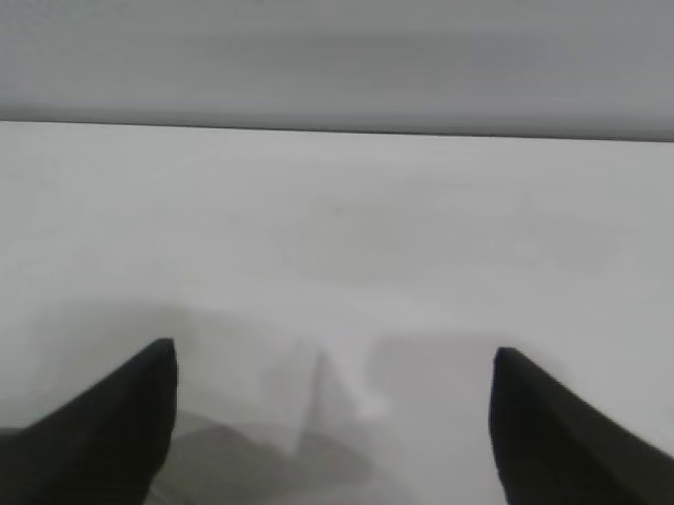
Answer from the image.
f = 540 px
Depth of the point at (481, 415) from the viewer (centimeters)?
About 11.5 cm

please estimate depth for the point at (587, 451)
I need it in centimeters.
About 8.1 cm

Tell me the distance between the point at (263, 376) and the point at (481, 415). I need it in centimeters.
About 20.8 cm

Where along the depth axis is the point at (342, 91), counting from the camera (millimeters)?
About 378 mm

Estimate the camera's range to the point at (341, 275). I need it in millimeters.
About 321 mm

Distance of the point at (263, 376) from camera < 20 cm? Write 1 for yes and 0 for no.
0

